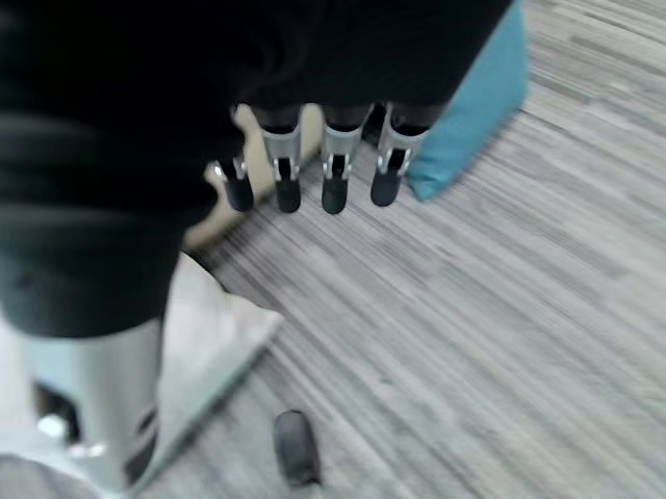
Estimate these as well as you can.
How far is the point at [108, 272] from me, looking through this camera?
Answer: 2.4 inches.
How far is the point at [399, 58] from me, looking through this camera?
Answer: 2.7 inches.
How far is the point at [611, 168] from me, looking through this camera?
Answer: 26.1 inches.
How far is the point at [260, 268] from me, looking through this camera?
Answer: 27.4 inches.
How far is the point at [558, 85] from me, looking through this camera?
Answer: 30.6 inches.
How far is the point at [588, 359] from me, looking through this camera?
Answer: 20.8 inches.
